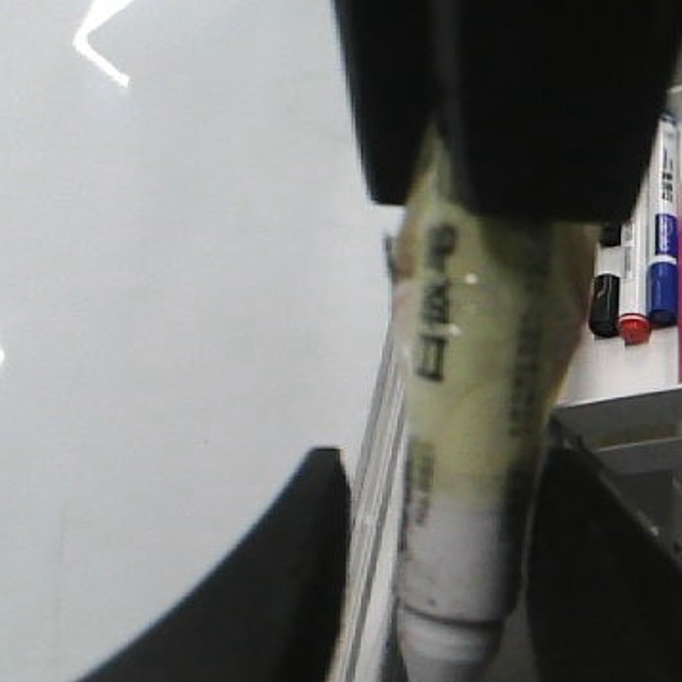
<question>What is the marker seen at [470, 404]'s position relative to the fingertips, in the tool frame?</question>
<answer>Right: 0.4 cm, up: 1.9 cm, back: 0.6 cm</answer>
